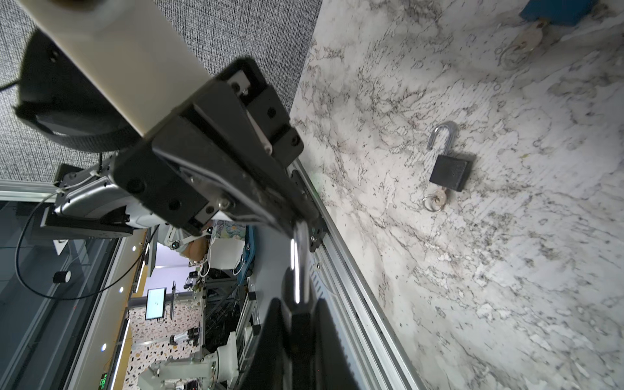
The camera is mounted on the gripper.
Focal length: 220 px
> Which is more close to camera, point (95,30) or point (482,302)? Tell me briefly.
It's point (95,30).
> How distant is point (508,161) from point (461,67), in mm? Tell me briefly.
Looks like 102 mm.
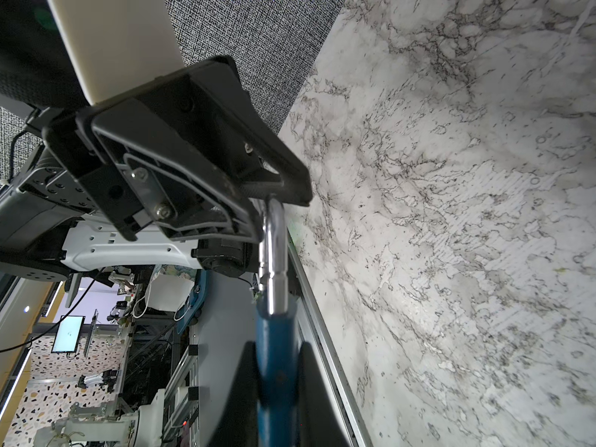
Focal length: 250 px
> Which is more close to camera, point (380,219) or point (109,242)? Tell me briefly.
It's point (380,219).
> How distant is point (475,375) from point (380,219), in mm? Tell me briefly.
Looks like 158 mm.
